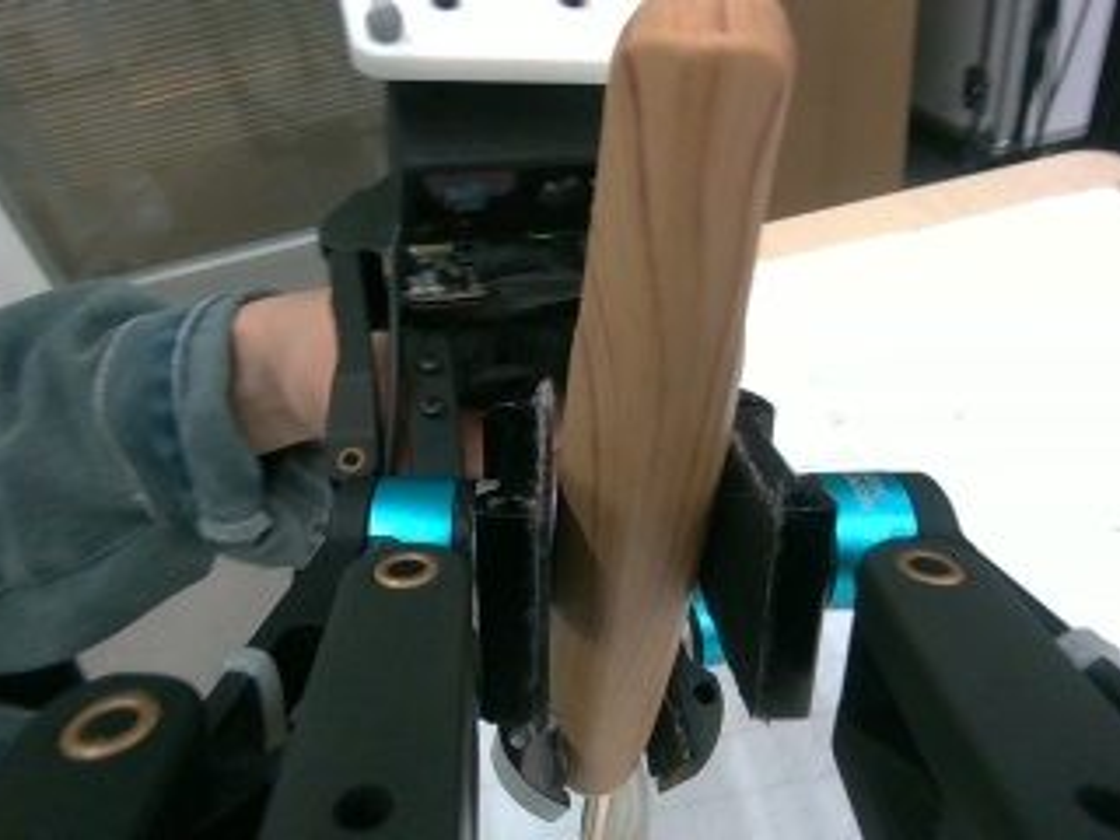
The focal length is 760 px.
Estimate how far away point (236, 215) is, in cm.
254.9
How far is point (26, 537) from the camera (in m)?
0.29
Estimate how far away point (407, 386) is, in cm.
15.1
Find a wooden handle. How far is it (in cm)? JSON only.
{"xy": [705, 54], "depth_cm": 6.4}
